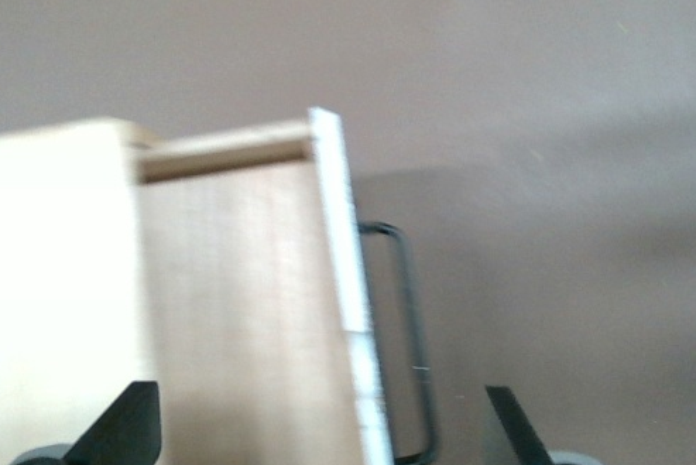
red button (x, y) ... Red button not found.
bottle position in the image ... Bottle not found.
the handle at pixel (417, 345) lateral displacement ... Right by 67 millimeters.
